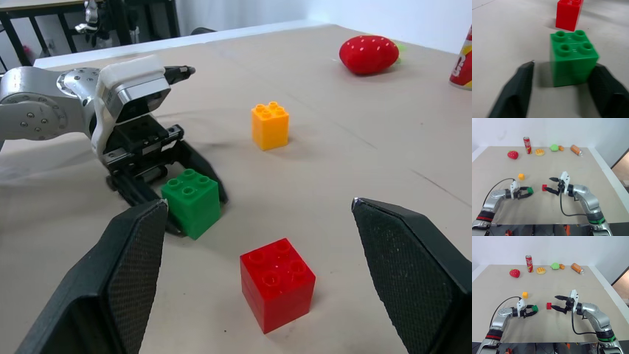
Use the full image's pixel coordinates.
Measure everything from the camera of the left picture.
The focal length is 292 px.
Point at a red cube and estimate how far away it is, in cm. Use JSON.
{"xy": [277, 283], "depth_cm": 14.8}
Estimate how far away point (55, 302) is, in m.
0.06
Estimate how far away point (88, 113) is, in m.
0.25
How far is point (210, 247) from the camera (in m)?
0.21
